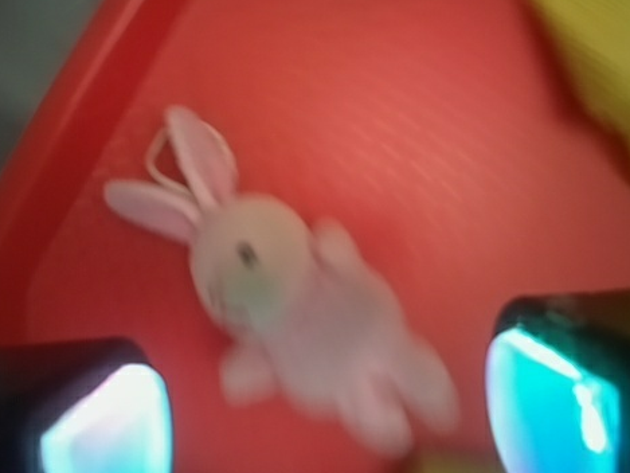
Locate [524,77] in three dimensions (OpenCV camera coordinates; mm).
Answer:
(74, -56, 148)

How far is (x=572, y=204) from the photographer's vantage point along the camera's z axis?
152mm

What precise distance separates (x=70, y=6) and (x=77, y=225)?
0.077m

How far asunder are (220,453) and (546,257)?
0.129m

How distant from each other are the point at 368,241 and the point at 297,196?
28mm

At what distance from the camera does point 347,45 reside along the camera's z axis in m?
0.146

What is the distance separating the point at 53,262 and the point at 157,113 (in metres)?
0.059

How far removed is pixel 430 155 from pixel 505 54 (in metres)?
0.045

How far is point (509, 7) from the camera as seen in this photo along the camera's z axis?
5.74 inches

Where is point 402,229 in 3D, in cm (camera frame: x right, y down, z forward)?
(2.9, -0.2, 14.8)

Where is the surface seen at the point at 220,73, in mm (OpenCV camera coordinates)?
(-31, -54, 144)

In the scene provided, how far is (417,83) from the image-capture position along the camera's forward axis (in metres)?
0.147

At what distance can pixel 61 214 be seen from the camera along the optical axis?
14.1 centimetres

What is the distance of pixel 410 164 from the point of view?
14.8 cm

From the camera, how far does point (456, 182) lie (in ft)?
0.490

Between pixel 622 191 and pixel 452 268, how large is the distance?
70mm

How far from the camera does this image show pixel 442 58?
14.7 cm

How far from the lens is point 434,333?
15.0cm
